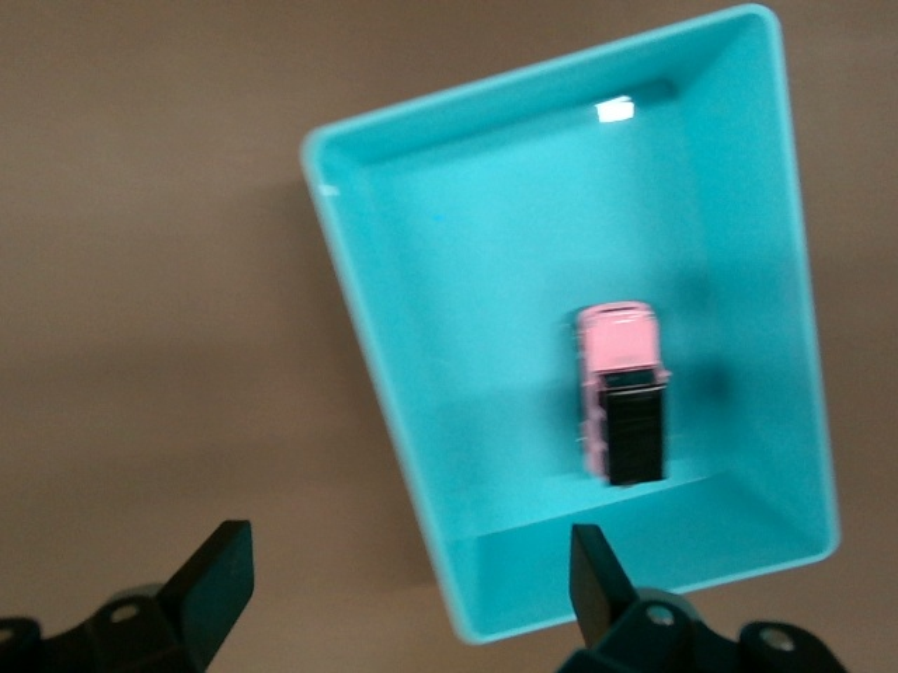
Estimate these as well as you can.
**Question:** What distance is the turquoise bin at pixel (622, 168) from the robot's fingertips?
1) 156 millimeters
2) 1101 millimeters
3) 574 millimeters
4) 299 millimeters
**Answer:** 4

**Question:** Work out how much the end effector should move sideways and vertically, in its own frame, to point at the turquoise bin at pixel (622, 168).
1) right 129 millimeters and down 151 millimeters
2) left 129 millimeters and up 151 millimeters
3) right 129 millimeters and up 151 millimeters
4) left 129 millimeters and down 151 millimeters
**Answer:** 3

